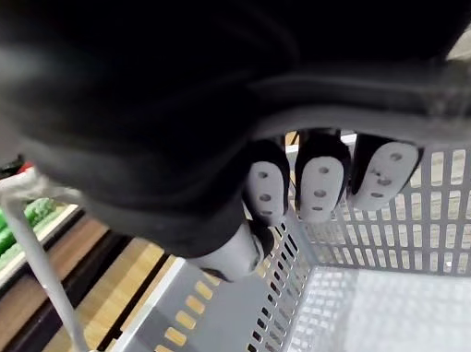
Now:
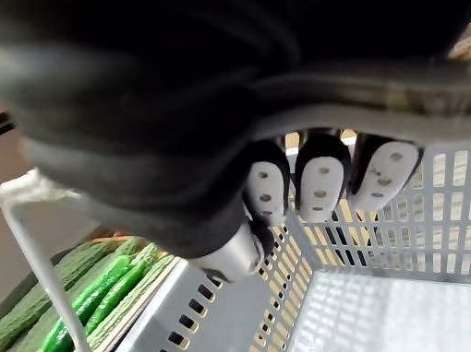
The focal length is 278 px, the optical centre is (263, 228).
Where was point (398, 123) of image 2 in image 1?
on the gripper
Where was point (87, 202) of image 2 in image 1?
on the gripper
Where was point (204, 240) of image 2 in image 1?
on the gripper
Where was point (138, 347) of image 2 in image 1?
moved
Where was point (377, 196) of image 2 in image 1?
on the gripper
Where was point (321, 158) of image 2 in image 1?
on the gripper
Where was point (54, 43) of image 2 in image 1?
on the gripper
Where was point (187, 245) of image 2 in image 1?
on the gripper
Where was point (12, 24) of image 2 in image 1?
on the gripper
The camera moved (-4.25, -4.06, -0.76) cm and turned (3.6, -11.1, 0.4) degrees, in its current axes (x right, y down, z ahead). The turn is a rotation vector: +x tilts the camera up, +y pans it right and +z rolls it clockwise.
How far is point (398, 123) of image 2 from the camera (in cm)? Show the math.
In image 1: it moves with the camera, so can't triangulate
Depth by eye ≈ 6.1 cm
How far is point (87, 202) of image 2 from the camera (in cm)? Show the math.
In image 1: it moves with the camera, so can't triangulate
Depth by eye ≈ 6.7 cm
